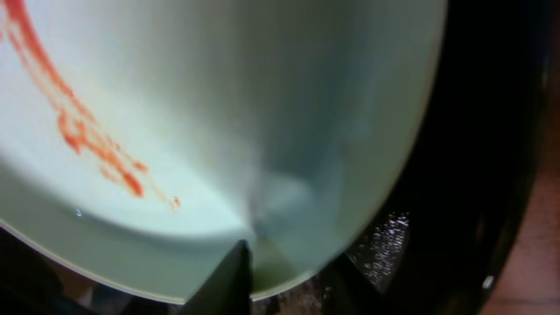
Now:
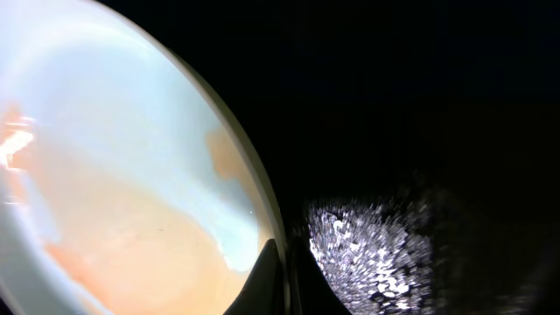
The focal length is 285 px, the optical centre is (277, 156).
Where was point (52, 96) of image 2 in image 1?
out of view
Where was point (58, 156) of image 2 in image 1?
out of view
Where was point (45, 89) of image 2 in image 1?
out of view
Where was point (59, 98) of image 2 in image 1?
out of view
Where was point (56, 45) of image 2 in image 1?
out of view
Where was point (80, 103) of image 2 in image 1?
out of view
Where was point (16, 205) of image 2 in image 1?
out of view
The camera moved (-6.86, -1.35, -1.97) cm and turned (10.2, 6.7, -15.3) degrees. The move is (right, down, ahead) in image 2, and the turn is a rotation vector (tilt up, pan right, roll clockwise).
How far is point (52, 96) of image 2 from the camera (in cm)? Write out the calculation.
Same point in image 1: out of view, so can't triangulate
Depth by eye ≈ 13.5 cm
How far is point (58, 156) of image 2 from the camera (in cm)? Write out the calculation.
Same point in image 1: out of view, so can't triangulate
Depth by eye ≈ 14.5 cm
